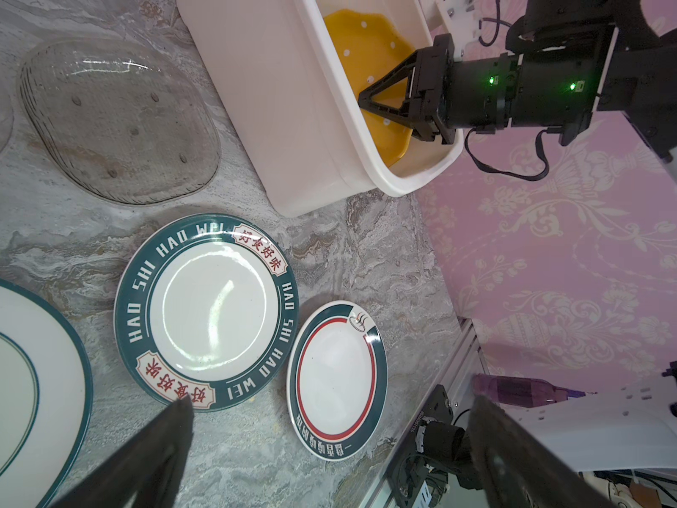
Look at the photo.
Question: Tell me how much farther the gripper must advance to line up with the orange dotted plate at pixel (367, 53). [mm]
Answer: approx. 330 millimeters

Question: the move, not forward, that aims the claw at the orange dotted plate at pixel (367, 53) in mm?
Answer: 43 millimeters right and 130 millimeters up

